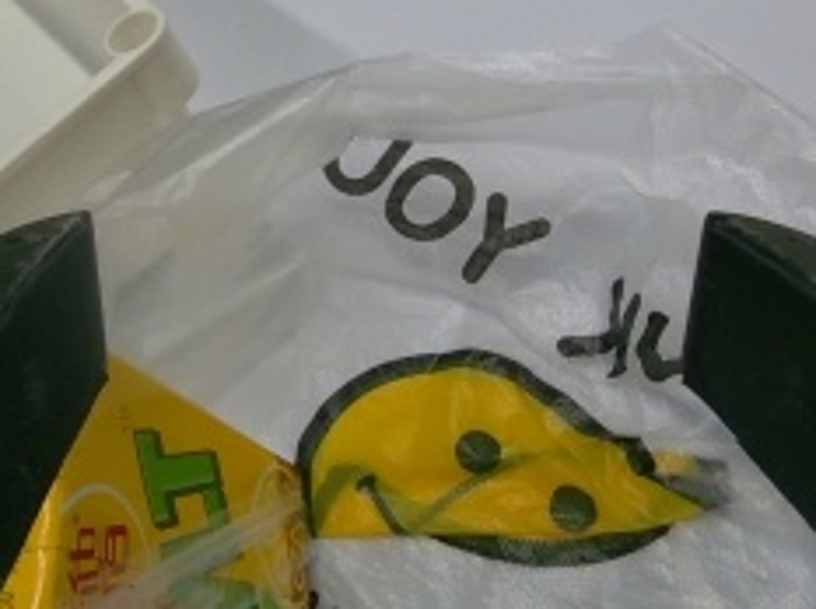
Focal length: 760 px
Query: I'd like the real length of the smiley at (453, 453), please.
Result: Around 10.5 cm.
Query: how wide would u say the smiley at (453, 453) is
Result: Around 5.1 cm.
Query: For the yellow carton at (159, 565) and the plastic bag at (429, 211), which is farther from the camera?
Result: The plastic bag.
